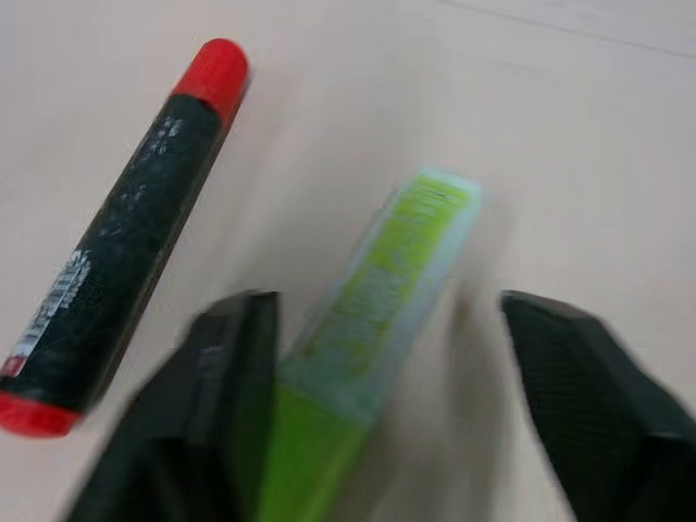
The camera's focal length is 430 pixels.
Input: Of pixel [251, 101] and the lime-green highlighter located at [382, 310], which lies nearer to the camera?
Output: The closer one is the lime-green highlighter located at [382, 310].
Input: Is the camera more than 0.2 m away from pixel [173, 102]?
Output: nope
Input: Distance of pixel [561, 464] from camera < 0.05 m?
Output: nope
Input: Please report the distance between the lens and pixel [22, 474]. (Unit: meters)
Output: It's about 0.097 m away.
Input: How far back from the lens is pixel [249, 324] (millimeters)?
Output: I'd estimate 77 mm.
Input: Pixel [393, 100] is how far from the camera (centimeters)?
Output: Pixel [393, 100] sits about 16.0 cm away.
